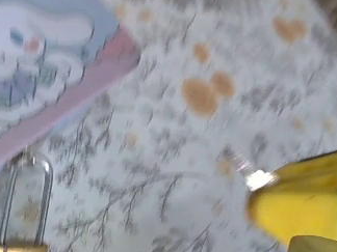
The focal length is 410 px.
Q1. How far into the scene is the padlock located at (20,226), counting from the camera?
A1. approx. 22.6 centimeters

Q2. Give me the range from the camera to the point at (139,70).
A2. approx. 34.1 centimeters

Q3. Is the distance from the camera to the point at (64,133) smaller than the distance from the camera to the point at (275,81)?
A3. yes

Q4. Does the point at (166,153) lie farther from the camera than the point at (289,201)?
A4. yes

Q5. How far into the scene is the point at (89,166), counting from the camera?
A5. approx. 27.2 centimeters

